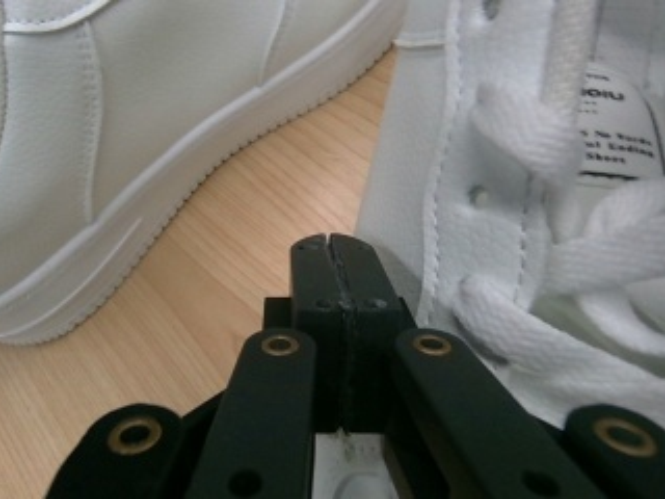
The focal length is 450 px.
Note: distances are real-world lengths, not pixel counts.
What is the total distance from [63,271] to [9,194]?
0.038m

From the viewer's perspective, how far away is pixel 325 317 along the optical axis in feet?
0.265

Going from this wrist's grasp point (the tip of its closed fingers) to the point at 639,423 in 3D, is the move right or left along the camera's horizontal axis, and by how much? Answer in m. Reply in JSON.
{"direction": "right", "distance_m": 0.040}

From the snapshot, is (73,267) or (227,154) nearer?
(73,267)

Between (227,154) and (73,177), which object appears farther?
(227,154)

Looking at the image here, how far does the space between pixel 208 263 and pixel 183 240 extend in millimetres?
17

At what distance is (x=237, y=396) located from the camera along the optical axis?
0.195 ft

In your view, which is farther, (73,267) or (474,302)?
(73,267)

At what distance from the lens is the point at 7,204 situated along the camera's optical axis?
0.416 ft

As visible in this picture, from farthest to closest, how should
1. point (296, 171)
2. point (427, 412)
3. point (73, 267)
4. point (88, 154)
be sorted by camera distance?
point (296, 171) > point (73, 267) > point (88, 154) > point (427, 412)

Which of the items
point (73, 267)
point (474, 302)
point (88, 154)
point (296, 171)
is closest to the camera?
point (474, 302)

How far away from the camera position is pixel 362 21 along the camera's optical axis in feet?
0.604

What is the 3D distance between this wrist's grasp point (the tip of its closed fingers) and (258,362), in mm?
48

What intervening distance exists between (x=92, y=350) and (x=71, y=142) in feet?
0.287

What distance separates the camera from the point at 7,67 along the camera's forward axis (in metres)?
0.113

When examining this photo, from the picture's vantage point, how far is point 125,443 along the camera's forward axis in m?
0.053

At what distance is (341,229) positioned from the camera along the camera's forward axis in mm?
177

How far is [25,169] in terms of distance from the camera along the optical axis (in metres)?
0.126

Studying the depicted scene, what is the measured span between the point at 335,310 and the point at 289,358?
16 millimetres

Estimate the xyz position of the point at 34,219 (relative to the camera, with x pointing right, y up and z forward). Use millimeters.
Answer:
(-95, 10, 136)

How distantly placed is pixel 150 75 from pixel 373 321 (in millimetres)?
111

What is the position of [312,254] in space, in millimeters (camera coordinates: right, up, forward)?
(-5, -1, 107)

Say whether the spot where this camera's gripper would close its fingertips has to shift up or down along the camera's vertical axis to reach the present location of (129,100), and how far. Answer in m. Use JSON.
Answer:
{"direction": "up", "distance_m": 0.054}

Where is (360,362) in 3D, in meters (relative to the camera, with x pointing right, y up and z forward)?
(0.005, -0.020, 0.080)

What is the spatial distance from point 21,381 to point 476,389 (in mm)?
188

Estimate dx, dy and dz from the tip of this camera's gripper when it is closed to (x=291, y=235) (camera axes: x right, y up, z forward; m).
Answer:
(-0.015, 0.012, 0.067)

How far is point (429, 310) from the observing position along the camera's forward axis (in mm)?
101
